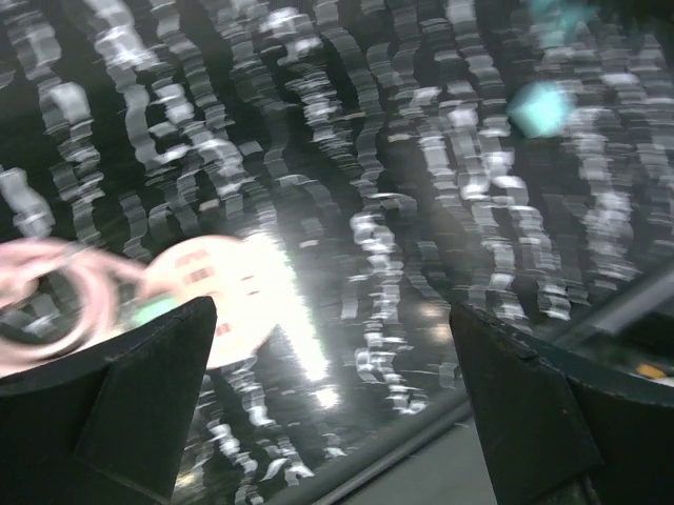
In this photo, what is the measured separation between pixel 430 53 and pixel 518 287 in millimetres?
265

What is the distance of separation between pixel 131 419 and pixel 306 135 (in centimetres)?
31.0

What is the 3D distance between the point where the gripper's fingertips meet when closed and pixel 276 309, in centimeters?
21.5

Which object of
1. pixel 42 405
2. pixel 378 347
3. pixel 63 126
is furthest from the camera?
pixel 378 347

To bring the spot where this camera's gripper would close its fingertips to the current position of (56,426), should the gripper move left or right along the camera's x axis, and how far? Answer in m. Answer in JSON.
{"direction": "left", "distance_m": 0.043}

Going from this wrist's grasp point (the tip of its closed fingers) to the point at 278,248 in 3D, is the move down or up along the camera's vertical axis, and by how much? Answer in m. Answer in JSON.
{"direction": "up", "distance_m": 0.026}

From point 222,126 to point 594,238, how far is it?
0.44m

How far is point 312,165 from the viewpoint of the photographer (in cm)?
36.6

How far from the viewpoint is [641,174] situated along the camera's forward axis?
521 mm

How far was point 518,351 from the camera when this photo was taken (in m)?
0.10

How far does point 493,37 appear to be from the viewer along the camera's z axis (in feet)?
1.42

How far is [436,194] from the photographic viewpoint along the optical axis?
41.2 centimetres

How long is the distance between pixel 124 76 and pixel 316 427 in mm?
333

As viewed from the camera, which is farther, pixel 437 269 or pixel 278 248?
pixel 437 269

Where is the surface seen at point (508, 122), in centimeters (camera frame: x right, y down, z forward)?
(18.4, -14.5, 44.2)

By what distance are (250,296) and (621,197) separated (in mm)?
476

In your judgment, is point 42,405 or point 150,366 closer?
point 42,405

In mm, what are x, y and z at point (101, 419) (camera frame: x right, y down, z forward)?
(-45, 31, 77)

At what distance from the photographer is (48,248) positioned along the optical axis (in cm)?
28.8

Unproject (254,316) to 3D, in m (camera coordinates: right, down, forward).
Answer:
(-0.066, 0.047, 0.322)

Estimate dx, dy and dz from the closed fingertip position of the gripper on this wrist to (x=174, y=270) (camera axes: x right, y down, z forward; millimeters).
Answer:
(-118, -9, 151)

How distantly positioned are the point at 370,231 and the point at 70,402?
1.088 feet

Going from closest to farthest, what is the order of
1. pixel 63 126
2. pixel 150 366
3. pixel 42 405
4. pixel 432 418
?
1. pixel 42 405
2. pixel 150 366
3. pixel 63 126
4. pixel 432 418

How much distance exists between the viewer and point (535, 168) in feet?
1.50

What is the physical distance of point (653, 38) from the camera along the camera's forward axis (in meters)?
0.52

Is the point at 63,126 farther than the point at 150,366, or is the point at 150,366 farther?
the point at 63,126

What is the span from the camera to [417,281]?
0.41m
